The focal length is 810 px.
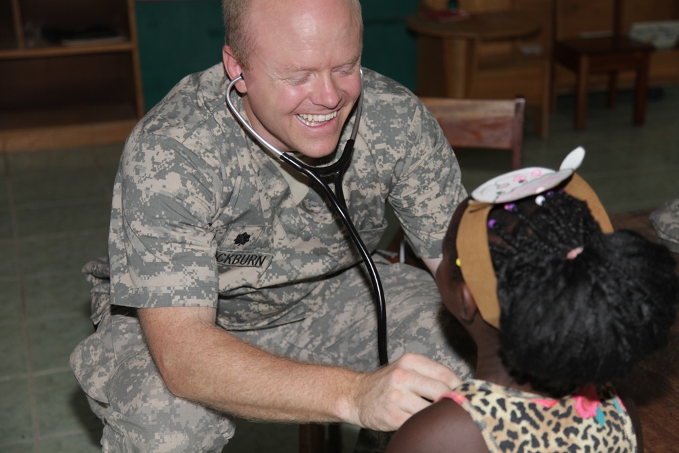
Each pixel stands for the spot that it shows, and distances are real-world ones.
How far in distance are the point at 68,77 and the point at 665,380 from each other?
426 centimetres

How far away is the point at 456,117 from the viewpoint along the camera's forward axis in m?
2.06

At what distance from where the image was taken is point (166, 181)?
4.63ft

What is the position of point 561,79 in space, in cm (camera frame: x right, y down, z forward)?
(142, -94, 514)

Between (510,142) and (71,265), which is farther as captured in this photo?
(71,265)

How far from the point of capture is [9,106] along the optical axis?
185 inches

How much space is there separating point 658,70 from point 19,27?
3890 millimetres

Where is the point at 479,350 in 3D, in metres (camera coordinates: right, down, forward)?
(0.18, 0.16, 1.06)

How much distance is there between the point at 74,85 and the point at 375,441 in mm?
3698

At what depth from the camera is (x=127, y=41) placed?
4371mm

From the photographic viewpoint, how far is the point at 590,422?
101 cm

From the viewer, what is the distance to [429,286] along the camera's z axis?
1.81 meters

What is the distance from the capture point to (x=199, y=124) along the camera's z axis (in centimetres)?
151

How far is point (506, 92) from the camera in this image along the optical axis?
4.46 metres

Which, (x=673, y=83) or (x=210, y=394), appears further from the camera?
(x=673, y=83)

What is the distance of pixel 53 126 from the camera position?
173 inches

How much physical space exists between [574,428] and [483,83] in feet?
11.8

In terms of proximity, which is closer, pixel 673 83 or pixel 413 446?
pixel 413 446

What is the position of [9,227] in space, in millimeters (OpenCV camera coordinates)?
(-1405, 6, 3428)

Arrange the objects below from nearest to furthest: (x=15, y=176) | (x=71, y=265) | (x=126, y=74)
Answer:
(x=71, y=265) < (x=15, y=176) < (x=126, y=74)

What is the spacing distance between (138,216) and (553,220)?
2.44ft

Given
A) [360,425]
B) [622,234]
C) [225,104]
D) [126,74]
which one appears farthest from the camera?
[126,74]

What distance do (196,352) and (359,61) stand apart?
2.01ft
